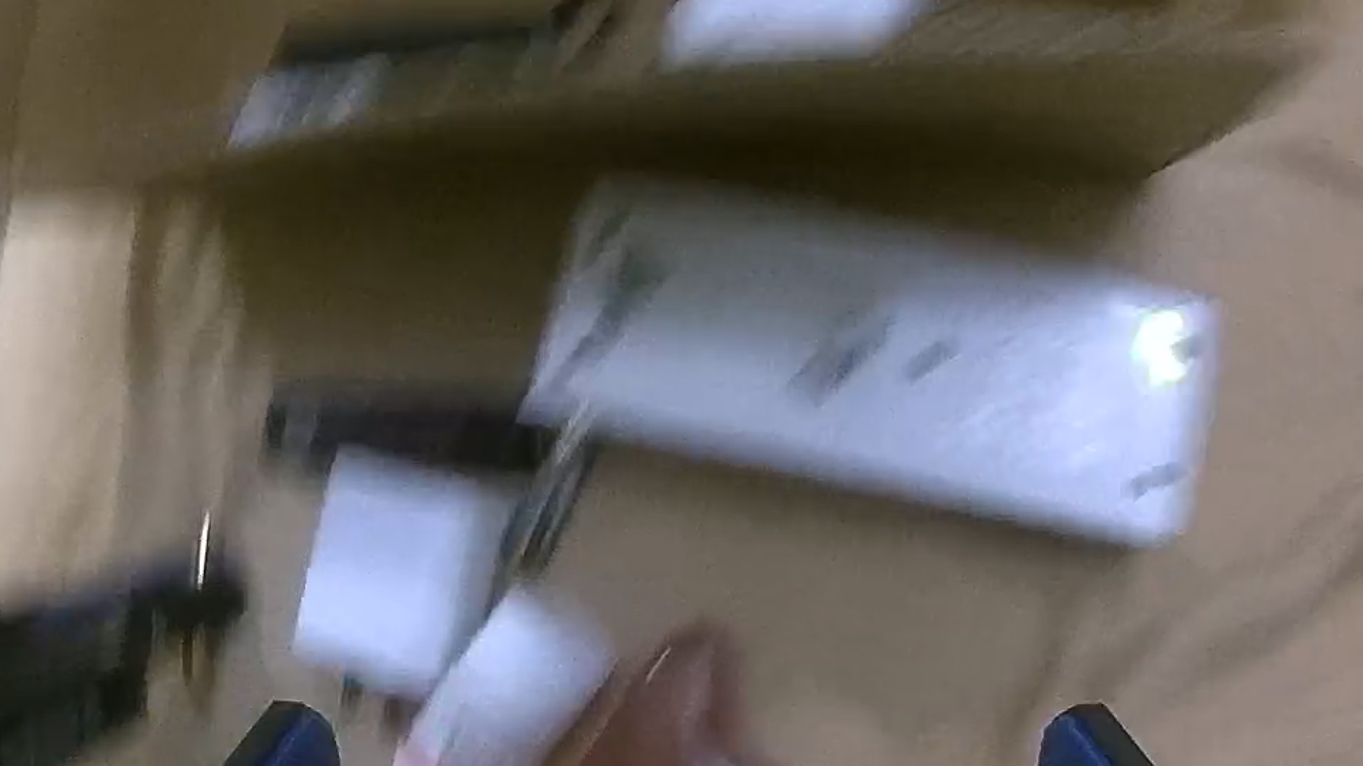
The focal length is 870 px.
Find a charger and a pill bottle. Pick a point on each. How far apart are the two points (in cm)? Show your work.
Charger: at (401, 585), depth ~ 17.8 cm
Pill bottle: at (504, 711), depth ~ 16.4 cm
Offset in the image plane ~ 3.4 cm
Depth offset = 17.8 - 16.4 = 1.4 cm
Distance = sqrt(offset in the image plane**2 + depth offset**2) = sqrt(3.4**2 + 1.4**2) = 3.7 cm
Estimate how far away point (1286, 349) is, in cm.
14.4
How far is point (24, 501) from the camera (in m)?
0.265
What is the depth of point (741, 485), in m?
0.178
